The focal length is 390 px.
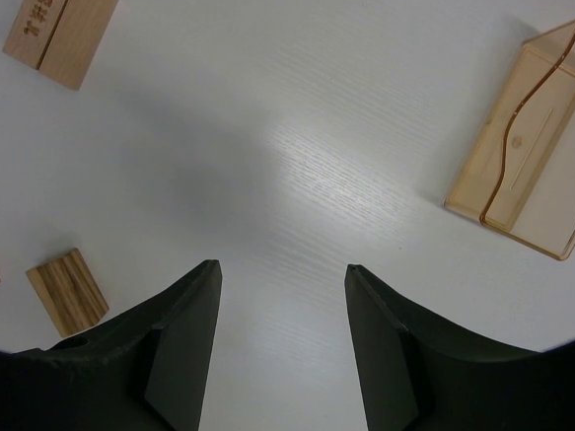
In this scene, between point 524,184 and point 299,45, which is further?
point 524,184

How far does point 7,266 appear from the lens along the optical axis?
314mm

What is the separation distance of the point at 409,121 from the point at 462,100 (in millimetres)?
48

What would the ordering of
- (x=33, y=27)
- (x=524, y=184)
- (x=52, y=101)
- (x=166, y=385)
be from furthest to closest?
(x=524, y=184), (x=52, y=101), (x=33, y=27), (x=166, y=385)

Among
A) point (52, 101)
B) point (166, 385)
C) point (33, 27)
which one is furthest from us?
point (52, 101)

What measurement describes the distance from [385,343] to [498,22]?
32.7 centimetres

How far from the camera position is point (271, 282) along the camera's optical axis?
13.29 inches

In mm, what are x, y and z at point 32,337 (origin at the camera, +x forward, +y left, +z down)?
(327, 218, 104)

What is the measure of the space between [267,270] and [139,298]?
11.2 centimetres

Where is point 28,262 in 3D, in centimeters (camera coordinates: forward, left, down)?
(31.5, 21.3, 3.9)

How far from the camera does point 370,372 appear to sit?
110 millimetres

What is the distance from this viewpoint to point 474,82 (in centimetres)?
32.2

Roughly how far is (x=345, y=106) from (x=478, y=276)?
0.651 ft

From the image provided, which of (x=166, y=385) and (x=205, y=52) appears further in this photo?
(x=205, y=52)

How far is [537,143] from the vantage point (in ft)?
1.10

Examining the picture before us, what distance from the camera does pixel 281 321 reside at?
0.34m

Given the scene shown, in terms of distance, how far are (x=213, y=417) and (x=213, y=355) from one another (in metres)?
0.06

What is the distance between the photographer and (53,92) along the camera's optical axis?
29.3cm

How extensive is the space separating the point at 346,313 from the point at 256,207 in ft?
0.41

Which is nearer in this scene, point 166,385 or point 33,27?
point 166,385

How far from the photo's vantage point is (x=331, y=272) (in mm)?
341

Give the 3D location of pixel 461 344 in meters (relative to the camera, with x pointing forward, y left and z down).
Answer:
(0.072, -0.033, 0.024)

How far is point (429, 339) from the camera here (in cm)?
7.6
